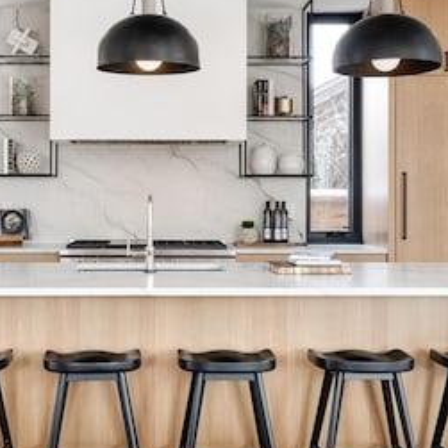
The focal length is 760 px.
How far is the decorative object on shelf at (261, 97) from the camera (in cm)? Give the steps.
Opposite edges: (262, 78), (262, 117)
Actual span ~ 26.8 cm
Span in pixels = 117 - 78 = 39 px
Distance = focal length * actual span / span in pixels = 760 * 26.8 / 39 = 522.3 cm
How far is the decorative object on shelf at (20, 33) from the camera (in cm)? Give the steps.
Opposite edges: (17, 8), (17, 55)
Actual span ~ 32.1 cm
Span in pixels = 55 - 8 = 47 px
Distance = focal length * actual span / span in pixels = 760 * 32.1 / 47 = 519.1 cm
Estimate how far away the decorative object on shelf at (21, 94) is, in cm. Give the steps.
Opposite edges: (22, 77), (22, 115)
Actual span ~ 26.0 cm
Span in pixels = 115 - 77 = 38 px
Distance = focal length * actual span / span in pixels = 760 * 26.0 / 38 = 520.0 cm
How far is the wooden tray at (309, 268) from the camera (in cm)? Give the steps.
Opposite edges: (268, 268), (351, 268)
Actual span ~ 34.2 cm
Span in pixels = 351 - 268 = 83 px
Distance = focal length * actual span / span in pixels = 760 * 34.2 / 83 = 313.2 cm
